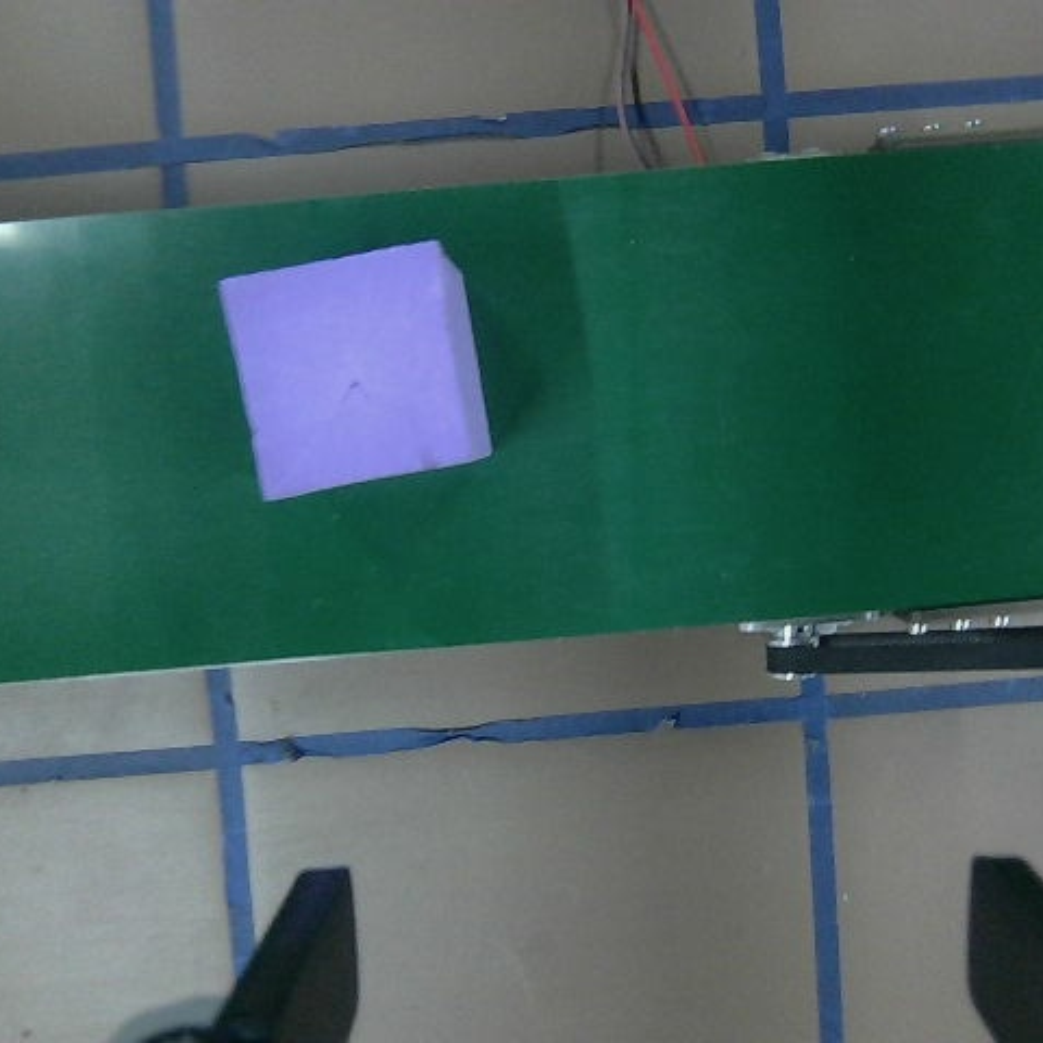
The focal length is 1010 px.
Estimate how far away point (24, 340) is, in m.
0.331
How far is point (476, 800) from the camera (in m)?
0.413
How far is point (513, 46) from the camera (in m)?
0.397
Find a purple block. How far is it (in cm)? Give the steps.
Location: (350, 346)
Endpoints: (242, 390), (473, 346)
Apparent size = √((473 − 242)² + (390 − 346)²) = 235 px
Actual size ≈ 6.9 cm
Depth = focal length × actual size ÷ apparent size = 1010 × 6.9 ÷ 235 = 29.7 cm
